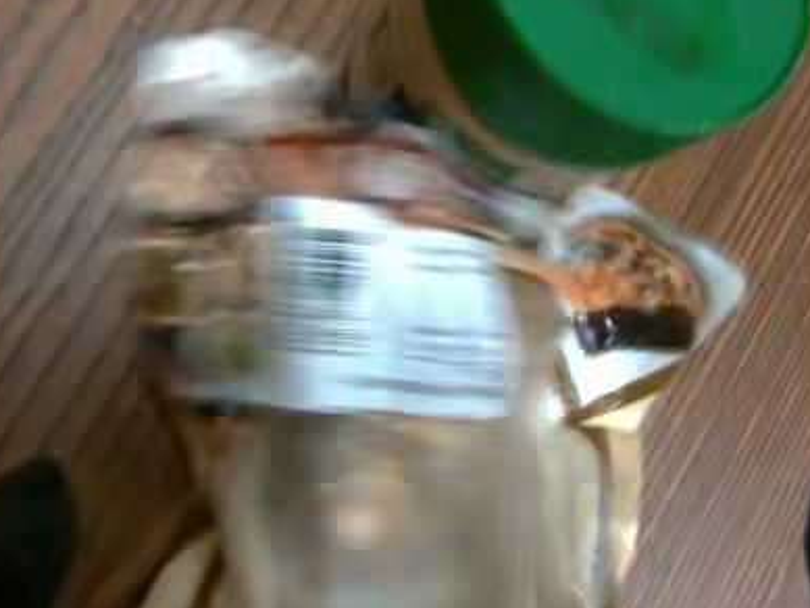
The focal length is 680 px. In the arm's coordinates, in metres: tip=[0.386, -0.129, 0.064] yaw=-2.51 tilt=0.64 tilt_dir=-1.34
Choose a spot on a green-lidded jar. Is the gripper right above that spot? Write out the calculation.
Green-lidded jar: at (613, 9)
Where the gripper would land: (348, 458)
Offset right in the picture ≈ 0.031 m
Offset up in the picture ≈ 0.075 m
Picture right, in the arm's axes = (cos(yaw), sin(yaw)) = (cos(-2.51), sin(-2.51)) = (-0.807, -0.590)
Picture up, in the arm's axes = (-sin(yaw), cos(yaw)) = (0.590, -0.807)
Move = offset right × picture right + offset up × picture up = 0.031 × (-0.807, -0.590) + 0.075 × (0.590, -0.807) = (0.019, -0.079) m
Goal = tip + move = (0.386, -0.129) + (0.019, -0.079) = (0.405, -0.208) m
Distance to move = √(0.019² + (-0.079)²) = 0.081 m
Lined up (within 0.02 m)? 0.081 ≥ 0.02, so no
